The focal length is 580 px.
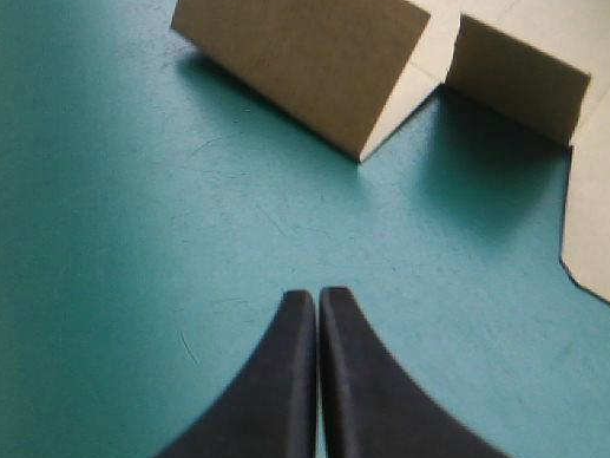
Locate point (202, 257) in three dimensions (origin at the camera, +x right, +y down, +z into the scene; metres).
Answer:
(-0.056, 0.016, 0.321)

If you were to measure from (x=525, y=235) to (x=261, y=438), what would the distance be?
312 millimetres

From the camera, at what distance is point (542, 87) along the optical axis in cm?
37.9

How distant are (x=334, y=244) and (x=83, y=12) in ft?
0.95

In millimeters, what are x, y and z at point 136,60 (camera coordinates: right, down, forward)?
(-124, -124, 424)

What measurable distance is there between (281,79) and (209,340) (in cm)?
18.2

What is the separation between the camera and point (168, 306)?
301 millimetres

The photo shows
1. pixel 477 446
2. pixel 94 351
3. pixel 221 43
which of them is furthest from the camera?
pixel 221 43

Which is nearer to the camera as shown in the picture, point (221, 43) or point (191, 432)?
point (191, 432)

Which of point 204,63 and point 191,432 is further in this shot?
point 204,63

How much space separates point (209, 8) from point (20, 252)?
19.9 centimetres

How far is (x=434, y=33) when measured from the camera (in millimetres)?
478

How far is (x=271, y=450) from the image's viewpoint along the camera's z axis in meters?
0.07

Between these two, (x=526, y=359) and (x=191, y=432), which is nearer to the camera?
(x=191, y=432)

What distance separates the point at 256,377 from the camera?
86 millimetres

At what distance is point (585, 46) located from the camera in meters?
0.49

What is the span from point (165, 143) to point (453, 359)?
0.710ft

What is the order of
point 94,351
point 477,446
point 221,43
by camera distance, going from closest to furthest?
1. point 477,446
2. point 94,351
3. point 221,43

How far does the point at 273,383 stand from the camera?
8.4 cm

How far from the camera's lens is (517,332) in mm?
308

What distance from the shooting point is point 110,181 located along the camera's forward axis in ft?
1.15

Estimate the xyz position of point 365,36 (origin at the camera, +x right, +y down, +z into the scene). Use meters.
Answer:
(0.036, -0.117, 0.345)

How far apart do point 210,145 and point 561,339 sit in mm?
232
